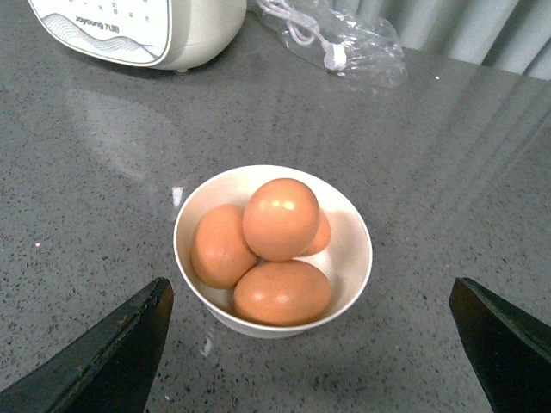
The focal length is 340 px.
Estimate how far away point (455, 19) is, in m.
0.540
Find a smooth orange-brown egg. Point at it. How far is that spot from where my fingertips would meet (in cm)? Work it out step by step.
Where the fingertips would meet: at (303, 287), depth ≈ 10.0 cm
Smooth orange-brown egg: at (281, 210), depth ≈ 17.6 cm
Forward = object depth - fingertip depth = 17.6 - 10.0 = 7.6 cm
Right of the fingertips ≈ -0.5 cm
Down from the fingertips ≈ -2.3 cm
Distance = √(forward² + right² + down²) = √(7.6² + (-0.5)² + (-2.3)²) = 8.0 cm
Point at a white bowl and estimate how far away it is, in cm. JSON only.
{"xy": [345, 261], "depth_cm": 22.9}
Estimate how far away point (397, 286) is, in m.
0.250
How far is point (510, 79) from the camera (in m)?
0.528
